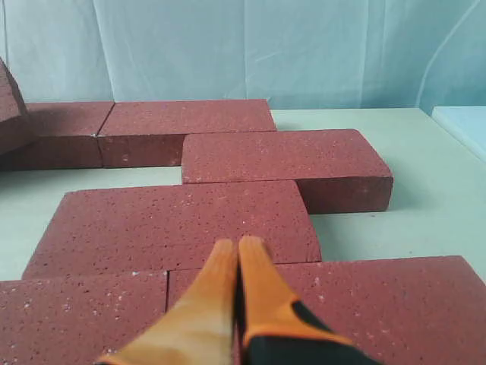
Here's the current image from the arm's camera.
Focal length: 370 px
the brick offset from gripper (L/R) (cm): left 5.0
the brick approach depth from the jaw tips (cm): 19.8
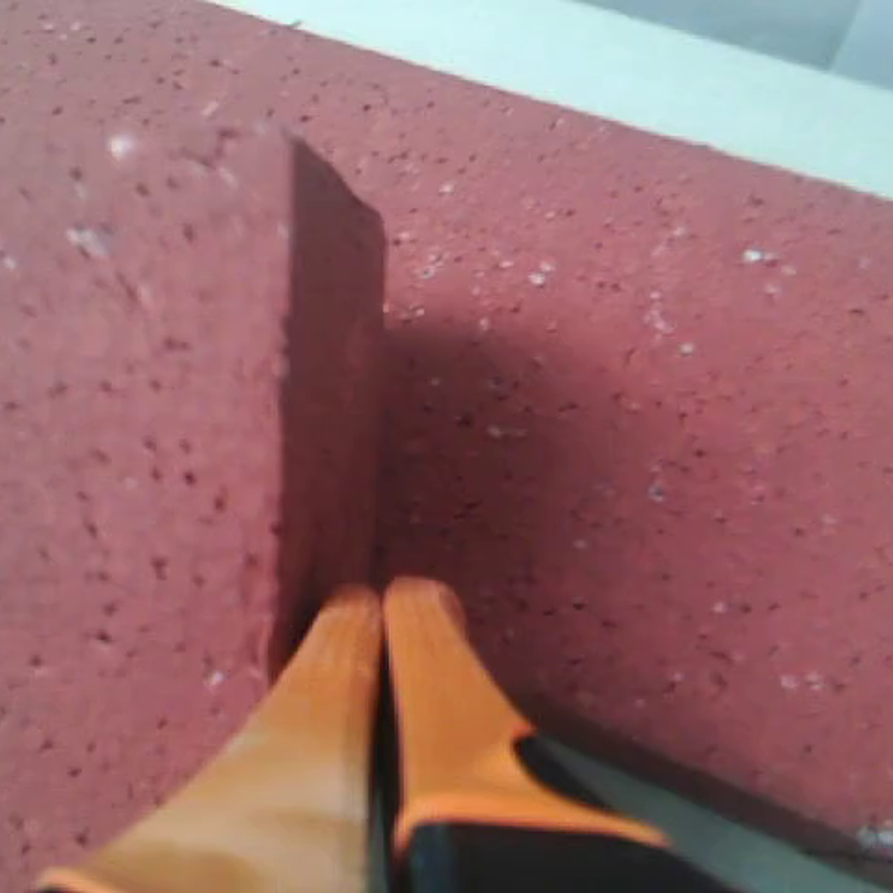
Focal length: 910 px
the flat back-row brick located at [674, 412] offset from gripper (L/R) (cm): right 5.2
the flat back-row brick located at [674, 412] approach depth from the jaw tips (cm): 5.4
